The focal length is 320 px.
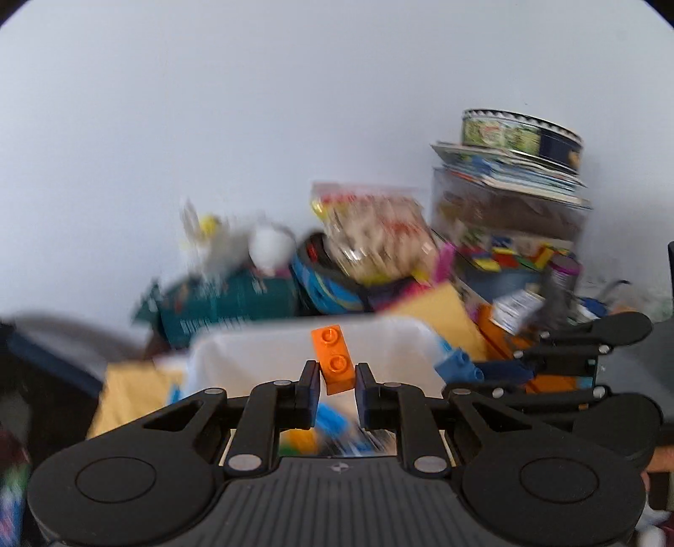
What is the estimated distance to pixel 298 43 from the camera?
0.459 metres

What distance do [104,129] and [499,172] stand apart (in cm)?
74.3

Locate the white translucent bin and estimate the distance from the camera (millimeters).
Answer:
(253, 362), 336 millimeters

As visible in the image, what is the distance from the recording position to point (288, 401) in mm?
104

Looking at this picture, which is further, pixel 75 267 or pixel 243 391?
pixel 75 267

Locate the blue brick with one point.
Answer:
(457, 366)

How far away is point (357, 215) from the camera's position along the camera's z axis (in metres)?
0.584

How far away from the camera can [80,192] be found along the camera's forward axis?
485 millimetres

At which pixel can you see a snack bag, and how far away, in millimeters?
[379, 227], 552 millimeters

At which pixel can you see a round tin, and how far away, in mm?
[518,131], 376 mm

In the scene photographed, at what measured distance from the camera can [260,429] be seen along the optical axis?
0.073 meters

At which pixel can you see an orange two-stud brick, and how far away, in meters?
(333,362), 0.142 meters

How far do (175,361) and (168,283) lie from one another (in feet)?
0.574

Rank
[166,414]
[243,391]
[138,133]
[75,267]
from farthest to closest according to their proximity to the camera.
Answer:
[75,267]
[138,133]
[243,391]
[166,414]

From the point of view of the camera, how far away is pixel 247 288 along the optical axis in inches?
21.29

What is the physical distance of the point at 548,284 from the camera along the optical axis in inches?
17.86

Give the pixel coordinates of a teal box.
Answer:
[228,303]

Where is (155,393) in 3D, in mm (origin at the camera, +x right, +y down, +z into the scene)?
(-246, 126, 362)

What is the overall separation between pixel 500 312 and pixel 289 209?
45.3 cm

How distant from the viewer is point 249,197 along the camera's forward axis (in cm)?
60.3

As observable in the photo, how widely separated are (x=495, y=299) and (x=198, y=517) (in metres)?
0.624

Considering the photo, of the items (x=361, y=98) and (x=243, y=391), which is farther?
(x=361, y=98)

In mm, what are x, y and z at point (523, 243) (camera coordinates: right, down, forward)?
(369, -112, 535)
